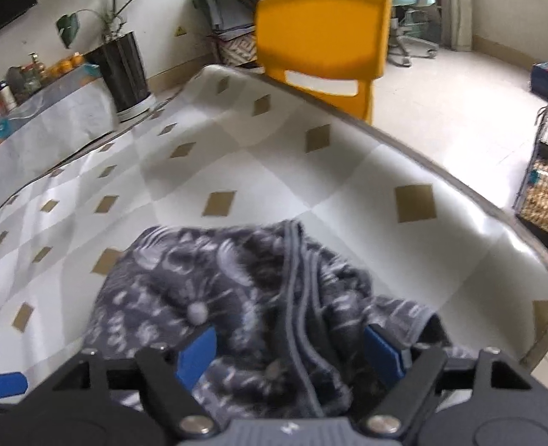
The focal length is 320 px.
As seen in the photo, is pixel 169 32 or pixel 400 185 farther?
pixel 169 32

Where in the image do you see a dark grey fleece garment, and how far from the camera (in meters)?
(240, 286), 0.255 meters

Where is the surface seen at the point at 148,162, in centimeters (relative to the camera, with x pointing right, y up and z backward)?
(-24.7, 12.4, -58.4)

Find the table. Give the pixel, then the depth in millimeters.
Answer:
[367, 184], 354 millimeters

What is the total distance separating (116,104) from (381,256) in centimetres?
164.7

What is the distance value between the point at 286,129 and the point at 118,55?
4.490ft

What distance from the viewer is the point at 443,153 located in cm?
88.7

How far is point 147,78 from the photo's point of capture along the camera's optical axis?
1712mm

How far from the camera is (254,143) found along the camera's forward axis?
0.51 m

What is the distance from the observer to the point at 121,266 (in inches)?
10.73

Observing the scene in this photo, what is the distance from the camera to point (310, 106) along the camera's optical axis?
1.597 ft

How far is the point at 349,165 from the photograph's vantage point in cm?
38.3

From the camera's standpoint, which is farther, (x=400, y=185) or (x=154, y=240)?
(x=400, y=185)

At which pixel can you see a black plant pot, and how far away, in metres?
[121,69], 1.376 metres

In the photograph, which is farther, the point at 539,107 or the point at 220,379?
the point at 539,107

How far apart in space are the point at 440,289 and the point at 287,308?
14.3 cm

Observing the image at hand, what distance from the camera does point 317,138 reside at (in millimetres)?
443

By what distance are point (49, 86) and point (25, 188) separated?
0.82m

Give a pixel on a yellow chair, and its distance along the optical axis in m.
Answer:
(321, 48), 0.501 m

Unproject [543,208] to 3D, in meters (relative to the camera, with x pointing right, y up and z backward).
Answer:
(0.666, 0.060, -0.578)

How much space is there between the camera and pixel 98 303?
249 millimetres
